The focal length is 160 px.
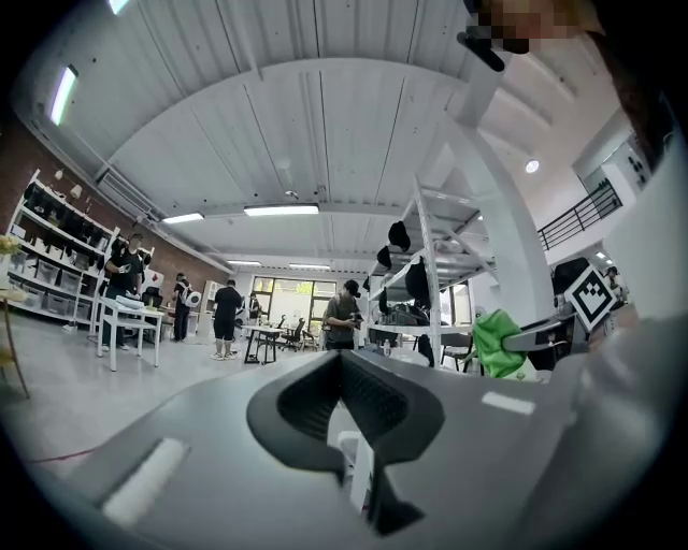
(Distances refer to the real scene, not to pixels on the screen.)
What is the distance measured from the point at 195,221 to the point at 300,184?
290.6 centimetres

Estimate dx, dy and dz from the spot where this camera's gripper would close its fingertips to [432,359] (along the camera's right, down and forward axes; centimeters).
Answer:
(42.1, 34.8, 52.5)

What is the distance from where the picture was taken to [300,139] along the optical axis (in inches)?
60.11

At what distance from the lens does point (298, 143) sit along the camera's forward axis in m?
1.579

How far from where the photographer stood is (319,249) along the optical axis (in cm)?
434.1

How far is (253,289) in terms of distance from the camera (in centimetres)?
489.1

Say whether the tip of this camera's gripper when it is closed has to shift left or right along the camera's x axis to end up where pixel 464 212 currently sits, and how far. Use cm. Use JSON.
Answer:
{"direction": "right", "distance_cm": 97.0}

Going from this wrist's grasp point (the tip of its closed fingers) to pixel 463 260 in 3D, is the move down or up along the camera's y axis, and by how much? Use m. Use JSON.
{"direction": "up", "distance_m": 0.132}

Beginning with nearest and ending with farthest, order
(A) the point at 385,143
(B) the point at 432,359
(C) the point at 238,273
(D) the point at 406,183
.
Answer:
(B) the point at 432,359 → (A) the point at 385,143 → (D) the point at 406,183 → (C) the point at 238,273

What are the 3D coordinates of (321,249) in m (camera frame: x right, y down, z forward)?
(-0.479, -0.620, 4.336)

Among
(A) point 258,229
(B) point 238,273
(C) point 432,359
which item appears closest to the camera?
(C) point 432,359

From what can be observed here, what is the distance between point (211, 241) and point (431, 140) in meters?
5.325

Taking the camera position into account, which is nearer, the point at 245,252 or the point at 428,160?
the point at 428,160

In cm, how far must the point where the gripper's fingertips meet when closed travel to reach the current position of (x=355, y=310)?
214.6

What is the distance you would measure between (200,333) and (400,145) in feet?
21.156

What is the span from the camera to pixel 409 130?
132.4 centimetres

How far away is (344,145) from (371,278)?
6.480ft

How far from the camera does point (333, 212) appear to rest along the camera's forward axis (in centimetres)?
249.5

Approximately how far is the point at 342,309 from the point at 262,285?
3.769m

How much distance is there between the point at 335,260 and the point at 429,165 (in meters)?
3.493

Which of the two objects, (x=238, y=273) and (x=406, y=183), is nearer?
(x=406, y=183)

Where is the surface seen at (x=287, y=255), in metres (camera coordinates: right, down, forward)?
(-1.422, -0.478, 4.297)

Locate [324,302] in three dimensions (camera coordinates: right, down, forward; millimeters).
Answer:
(-475, 913, 4875)

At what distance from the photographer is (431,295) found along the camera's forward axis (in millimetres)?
735

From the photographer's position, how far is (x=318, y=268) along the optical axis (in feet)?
15.530

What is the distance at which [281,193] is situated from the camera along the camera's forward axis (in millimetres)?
2395

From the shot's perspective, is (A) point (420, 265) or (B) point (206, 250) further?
(B) point (206, 250)
